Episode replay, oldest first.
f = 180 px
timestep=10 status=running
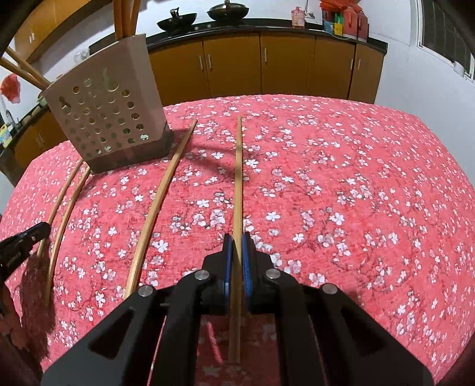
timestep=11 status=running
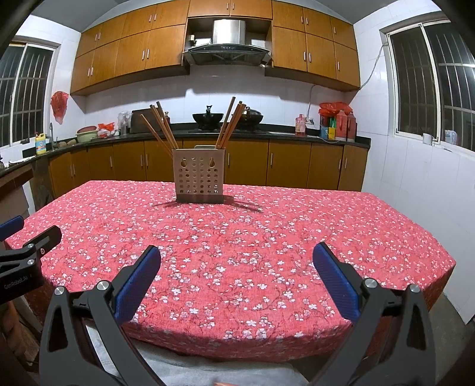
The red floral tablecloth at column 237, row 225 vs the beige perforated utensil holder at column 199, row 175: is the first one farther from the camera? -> Nope
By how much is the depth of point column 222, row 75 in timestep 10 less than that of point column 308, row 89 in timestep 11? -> 83.3 cm
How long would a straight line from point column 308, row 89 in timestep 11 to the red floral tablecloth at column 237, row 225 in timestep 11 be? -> 227.2 cm
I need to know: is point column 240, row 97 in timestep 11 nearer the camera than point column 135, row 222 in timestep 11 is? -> Nope
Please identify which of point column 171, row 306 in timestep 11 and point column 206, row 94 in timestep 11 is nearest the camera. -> Point column 171, row 306 in timestep 11
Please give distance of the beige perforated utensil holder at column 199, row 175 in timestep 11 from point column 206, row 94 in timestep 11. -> 185.7 cm
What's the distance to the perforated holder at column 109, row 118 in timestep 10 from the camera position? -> 15.1 cm
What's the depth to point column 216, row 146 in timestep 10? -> 20.9 cm
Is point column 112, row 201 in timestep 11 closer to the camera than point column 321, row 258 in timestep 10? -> Nope
